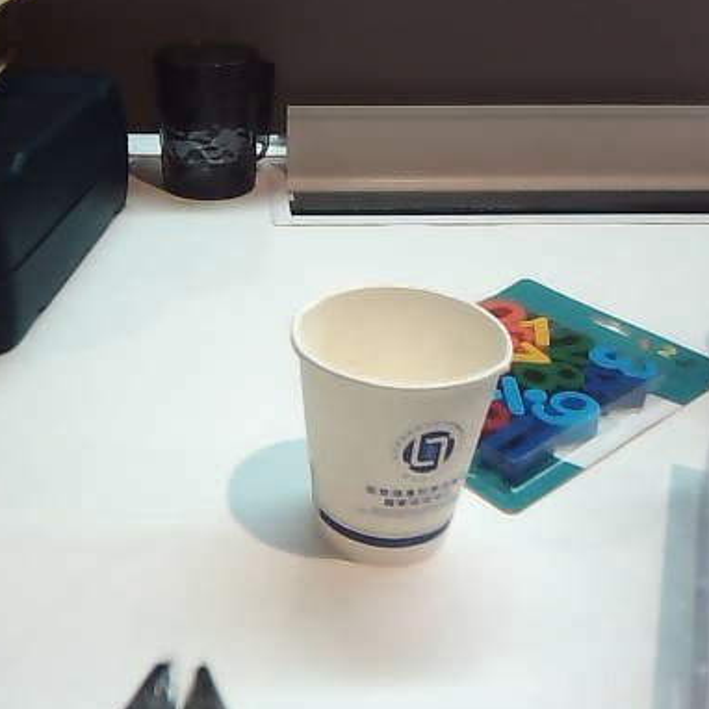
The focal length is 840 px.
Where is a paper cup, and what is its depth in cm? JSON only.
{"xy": [399, 420], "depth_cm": 27.0}
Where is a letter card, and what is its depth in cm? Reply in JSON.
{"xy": [580, 392], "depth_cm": 39.6}
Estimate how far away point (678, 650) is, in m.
0.282
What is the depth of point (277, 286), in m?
0.514
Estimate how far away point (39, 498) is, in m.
0.345
